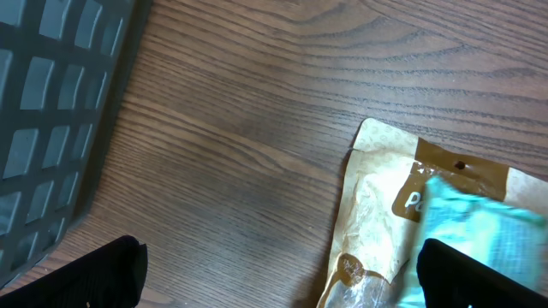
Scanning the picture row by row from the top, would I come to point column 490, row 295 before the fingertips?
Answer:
No.
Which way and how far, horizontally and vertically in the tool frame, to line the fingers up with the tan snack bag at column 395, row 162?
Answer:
To center the tan snack bag at column 395, row 162 on the tool axis, the gripper moves 0.089 meters to the right and 0.023 meters down.
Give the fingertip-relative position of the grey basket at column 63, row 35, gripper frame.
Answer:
That's 0.108 meters to the left, 0.065 meters up and 0.083 meters forward.
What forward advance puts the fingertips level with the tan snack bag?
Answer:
Looks like 0.112 meters.
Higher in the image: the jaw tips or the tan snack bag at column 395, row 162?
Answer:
In the image, the tan snack bag at column 395, row 162 appears higher than the jaw tips.
